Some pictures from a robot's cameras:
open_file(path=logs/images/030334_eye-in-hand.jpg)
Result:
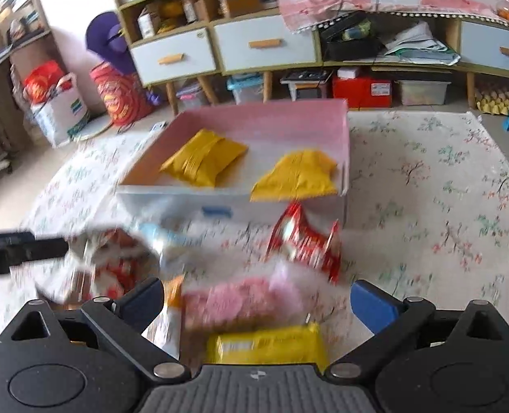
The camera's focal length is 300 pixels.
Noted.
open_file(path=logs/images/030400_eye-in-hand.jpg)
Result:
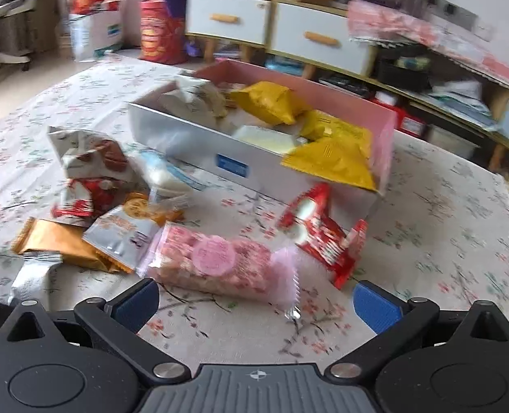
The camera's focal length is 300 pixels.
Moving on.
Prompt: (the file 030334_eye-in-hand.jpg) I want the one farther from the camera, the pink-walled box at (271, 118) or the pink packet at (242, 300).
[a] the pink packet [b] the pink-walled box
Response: [b]

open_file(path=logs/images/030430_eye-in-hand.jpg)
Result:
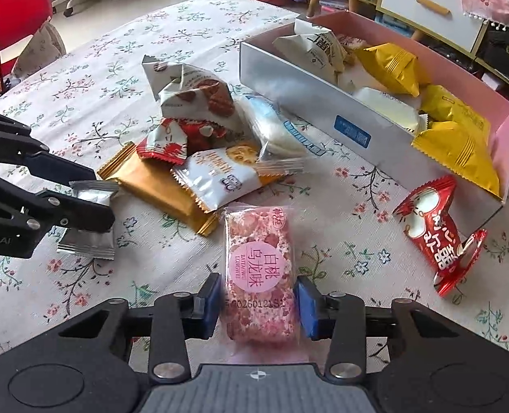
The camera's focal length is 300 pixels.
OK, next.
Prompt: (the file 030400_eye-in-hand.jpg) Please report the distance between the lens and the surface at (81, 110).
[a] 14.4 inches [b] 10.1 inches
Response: [a]

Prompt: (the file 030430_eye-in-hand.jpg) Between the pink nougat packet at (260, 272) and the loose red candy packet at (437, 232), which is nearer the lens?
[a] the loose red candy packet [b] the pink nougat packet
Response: [b]

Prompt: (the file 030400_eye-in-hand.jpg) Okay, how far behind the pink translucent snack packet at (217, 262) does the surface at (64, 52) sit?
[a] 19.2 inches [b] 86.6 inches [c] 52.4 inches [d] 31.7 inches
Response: [c]

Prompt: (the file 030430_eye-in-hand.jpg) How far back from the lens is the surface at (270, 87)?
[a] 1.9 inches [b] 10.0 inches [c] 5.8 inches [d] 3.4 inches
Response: [b]

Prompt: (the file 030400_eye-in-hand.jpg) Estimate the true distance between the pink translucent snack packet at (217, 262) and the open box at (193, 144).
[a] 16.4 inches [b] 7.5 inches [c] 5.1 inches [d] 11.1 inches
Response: [c]

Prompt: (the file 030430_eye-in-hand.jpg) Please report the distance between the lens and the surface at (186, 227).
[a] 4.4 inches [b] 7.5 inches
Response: [b]

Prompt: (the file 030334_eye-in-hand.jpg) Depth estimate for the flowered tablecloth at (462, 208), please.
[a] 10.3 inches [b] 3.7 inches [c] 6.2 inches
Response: [a]

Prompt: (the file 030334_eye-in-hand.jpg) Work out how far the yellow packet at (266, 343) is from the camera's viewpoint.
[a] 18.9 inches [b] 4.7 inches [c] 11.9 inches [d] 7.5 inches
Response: [d]

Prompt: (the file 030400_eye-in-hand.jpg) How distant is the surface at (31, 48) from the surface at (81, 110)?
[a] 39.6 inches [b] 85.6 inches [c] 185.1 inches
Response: [b]

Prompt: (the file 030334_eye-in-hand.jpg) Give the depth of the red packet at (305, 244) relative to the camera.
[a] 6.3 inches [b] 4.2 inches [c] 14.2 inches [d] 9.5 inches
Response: [d]

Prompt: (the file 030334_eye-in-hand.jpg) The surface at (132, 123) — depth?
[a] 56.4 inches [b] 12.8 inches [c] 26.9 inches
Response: [a]

